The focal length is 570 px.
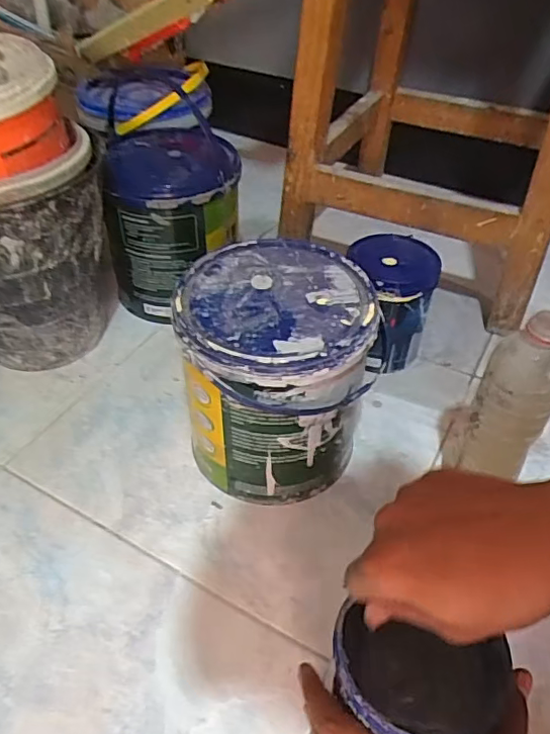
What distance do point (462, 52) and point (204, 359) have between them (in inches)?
27.49

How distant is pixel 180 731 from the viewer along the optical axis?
0.429 meters

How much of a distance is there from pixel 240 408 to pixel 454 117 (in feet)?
2.344

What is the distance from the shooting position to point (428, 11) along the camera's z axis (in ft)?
2.519

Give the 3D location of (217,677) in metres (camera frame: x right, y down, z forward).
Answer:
(-0.046, 0.252, 0.459)

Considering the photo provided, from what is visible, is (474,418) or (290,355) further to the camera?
(474,418)

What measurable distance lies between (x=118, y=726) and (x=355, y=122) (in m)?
0.845

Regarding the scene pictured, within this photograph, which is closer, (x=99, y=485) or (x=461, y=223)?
(x=99, y=485)

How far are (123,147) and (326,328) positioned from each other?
43.7cm

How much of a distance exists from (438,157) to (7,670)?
3.207 ft

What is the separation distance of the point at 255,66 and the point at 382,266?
2.656ft

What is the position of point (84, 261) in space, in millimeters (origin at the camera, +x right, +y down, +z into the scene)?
(-214, -119, 636)

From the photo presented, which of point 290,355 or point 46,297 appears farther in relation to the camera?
point 46,297

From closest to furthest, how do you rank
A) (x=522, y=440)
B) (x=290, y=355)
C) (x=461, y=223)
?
(x=290, y=355) < (x=522, y=440) < (x=461, y=223)

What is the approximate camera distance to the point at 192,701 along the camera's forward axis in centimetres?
44.5

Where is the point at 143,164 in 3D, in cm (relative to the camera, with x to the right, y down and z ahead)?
(-16.5, -25.3, 70.6)

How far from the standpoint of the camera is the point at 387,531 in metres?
0.306

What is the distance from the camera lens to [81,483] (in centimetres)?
58.4

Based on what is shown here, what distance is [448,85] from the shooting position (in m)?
0.920

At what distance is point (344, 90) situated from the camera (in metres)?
1.024

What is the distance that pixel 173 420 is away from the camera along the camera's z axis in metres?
0.653

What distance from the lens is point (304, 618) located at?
49.2 cm

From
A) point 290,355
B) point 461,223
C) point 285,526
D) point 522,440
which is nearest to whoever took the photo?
point 290,355
